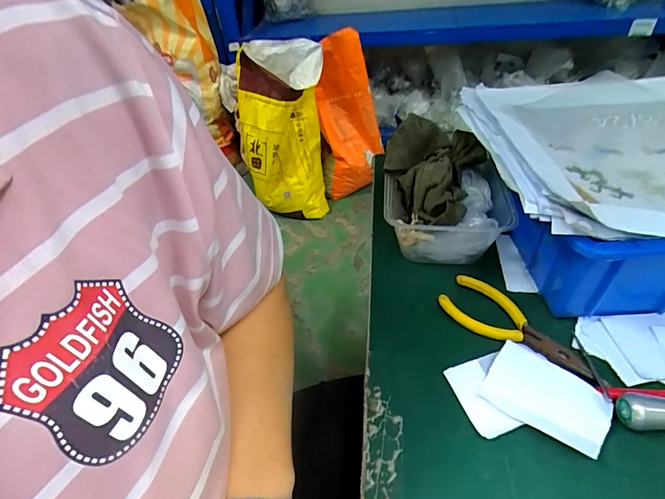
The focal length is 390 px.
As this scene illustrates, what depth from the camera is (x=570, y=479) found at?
23.0 centimetres

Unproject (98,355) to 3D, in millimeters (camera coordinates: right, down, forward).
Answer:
(-87, 39, 144)

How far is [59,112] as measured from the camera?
0.138 meters

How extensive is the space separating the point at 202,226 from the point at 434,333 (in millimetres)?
209

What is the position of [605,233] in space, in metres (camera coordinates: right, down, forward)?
(0.174, -0.010, 0.246)

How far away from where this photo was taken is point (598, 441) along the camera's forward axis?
243 millimetres

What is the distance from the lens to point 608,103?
35.7 cm

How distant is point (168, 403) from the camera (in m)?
0.173

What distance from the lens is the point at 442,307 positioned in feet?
1.070

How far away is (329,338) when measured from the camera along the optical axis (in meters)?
1.211

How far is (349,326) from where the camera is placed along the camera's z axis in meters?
1.197

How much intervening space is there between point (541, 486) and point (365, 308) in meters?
0.999

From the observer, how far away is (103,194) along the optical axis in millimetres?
151

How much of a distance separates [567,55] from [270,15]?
1.582m

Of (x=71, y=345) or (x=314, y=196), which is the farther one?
(x=314, y=196)

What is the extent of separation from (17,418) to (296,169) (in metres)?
1.613

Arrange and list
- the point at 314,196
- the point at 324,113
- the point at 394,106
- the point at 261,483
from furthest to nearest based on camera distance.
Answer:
the point at 394,106 → the point at 324,113 → the point at 314,196 → the point at 261,483

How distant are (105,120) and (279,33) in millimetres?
2381

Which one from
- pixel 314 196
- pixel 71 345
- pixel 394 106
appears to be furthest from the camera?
pixel 394 106

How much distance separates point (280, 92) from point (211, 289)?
1444 millimetres

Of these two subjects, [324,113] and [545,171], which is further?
[324,113]

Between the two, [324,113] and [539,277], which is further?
[324,113]

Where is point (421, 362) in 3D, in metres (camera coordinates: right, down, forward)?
(0.069, 0.087, 0.297)
